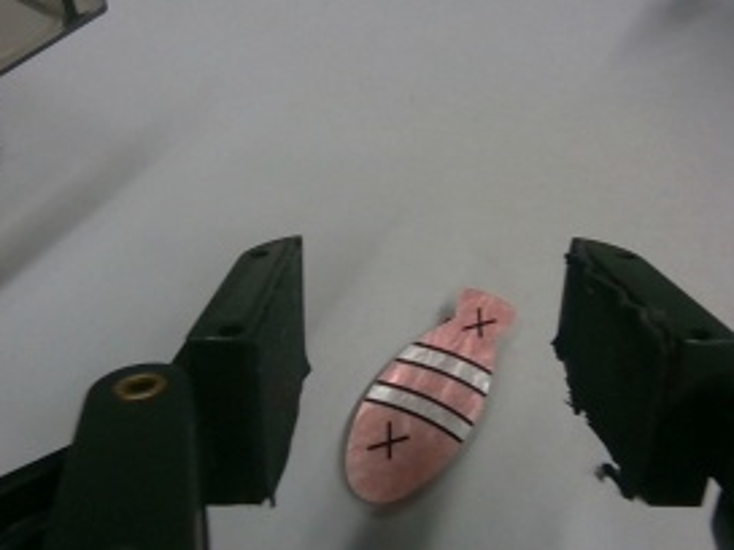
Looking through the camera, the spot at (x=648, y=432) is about 7 centimeters away.
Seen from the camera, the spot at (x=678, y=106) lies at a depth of 21 centimeters.
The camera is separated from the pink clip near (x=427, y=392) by 14 centimeters.
